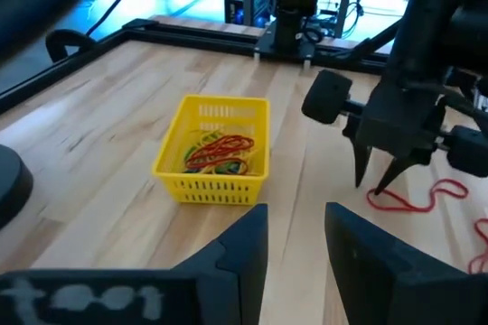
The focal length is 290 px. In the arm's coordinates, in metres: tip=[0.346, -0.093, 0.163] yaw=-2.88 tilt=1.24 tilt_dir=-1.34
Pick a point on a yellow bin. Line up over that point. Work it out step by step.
Yellow bin: at (211, 190)
Going straight down, the gripper lands: below the picture
Error right in the picture: about -0.060 m
Error up in the picture: about 0.143 m
Picture right, in the arm's axes = (cos(yaw), sin(yaw)) = (cos(-2.88), sin(-2.88)) = (-0.966, -0.259)
Picture up, in the arm's axes = (-sin(yaw), cos(yaw)) = (0.259, -0.966)
Move = error right * picture right + error up * picture up = -0.060 * (-0.966, -0.259) + 0.143 * (0.259, -0.966) = (0.095, -0.123) m
Target = tip + move = (0.346, -0.093) + (0.095, -0.123) = (0.441, -0.216) m
Length of the move = sqrt(0.095^2 + (-0.123)^2) = 0.155 m
Lined up already (within 0.02 m)? 0.155 >= 0.02, so no
